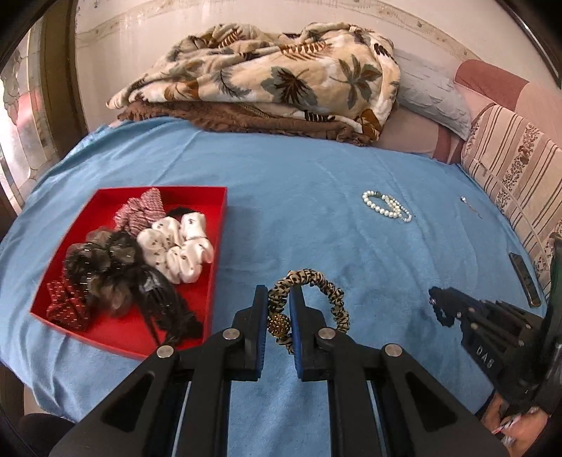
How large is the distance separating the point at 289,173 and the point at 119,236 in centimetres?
30.6

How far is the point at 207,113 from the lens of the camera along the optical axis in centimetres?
51.1

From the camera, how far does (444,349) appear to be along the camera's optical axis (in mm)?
175

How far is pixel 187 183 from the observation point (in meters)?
0.344

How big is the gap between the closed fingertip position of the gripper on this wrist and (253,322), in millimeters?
50

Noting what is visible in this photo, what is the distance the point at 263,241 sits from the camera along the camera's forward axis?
27.6 centimetres

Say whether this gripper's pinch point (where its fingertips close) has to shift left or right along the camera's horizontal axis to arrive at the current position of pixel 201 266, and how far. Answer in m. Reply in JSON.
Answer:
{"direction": "left", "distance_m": 0.079}

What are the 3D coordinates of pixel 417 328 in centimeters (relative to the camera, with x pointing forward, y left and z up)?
(20.0, -16.3, -11.0)

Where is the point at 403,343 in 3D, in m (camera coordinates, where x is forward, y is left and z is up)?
(0.187, -0.136, -0.119)

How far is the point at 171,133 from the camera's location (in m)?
0.482

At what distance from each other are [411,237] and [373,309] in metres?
0.166

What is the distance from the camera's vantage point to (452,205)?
1.300 feet

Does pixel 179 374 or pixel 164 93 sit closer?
pixel 179 374

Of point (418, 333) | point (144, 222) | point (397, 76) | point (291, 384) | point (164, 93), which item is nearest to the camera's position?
point (291, 384)

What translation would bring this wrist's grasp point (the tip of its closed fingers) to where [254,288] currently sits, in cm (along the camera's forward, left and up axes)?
(9.7, 2.6, -2.3)

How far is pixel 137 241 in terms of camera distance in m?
0.201

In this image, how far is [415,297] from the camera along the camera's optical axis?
0.753ft

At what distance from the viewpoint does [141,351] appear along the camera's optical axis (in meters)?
0.155

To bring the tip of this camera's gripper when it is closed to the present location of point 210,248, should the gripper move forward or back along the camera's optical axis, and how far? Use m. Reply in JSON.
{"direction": "forward", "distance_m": 0.084}

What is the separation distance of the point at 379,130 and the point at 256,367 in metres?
0.672

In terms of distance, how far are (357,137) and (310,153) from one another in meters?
0.197

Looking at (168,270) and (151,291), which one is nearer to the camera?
(151,291)

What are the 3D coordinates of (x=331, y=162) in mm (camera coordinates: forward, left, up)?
(443, -113, 158)

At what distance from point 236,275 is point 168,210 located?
0.148m

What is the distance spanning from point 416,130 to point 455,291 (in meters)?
0.629

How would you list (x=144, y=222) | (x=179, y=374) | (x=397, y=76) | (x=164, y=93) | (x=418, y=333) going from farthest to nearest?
(x=164, y=93) > (x=397, y=76) > (x=144, y=222) > (x=418, y=333) > (x=179, y=374)

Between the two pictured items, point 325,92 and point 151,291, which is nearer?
point 151,291
